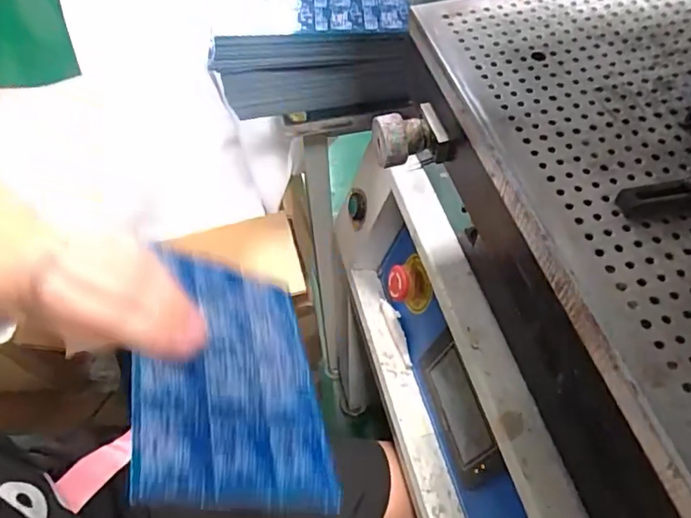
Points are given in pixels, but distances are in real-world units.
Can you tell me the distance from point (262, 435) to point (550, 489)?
205 mm

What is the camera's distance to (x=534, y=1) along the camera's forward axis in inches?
15.30

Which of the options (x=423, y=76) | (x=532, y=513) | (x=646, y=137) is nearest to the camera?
(x=646, y=137)

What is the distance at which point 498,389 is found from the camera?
41.0 centimetres

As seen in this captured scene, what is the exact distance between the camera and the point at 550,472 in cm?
37.4

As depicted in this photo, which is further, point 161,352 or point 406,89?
point 406,89

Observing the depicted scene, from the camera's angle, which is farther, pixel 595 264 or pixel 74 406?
pixel 74 406

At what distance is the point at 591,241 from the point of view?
0.847ft

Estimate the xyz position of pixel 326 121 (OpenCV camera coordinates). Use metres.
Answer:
(-0.023, -0.152, 0.600)

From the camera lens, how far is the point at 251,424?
0.34m

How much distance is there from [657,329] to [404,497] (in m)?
0.44

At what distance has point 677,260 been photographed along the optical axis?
0.826 feet

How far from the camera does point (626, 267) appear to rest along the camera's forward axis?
250mm

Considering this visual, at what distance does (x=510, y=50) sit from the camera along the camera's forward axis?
0.36 metres

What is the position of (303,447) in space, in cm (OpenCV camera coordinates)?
(-2.8, 12.6, 34.7)

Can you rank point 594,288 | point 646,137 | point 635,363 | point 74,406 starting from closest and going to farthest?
point 635,363
point 594,288
point 646,137
point 74,406

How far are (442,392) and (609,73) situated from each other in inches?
12.42

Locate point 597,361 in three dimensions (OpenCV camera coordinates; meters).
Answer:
(0.109, 0.045, 0.231)

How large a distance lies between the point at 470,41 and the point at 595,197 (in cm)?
15.2

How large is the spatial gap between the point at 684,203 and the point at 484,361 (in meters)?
0.20

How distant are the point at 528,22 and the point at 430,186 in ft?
0.66

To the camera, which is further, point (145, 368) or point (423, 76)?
point (423, 76)

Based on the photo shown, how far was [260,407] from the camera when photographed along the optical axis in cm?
34.9
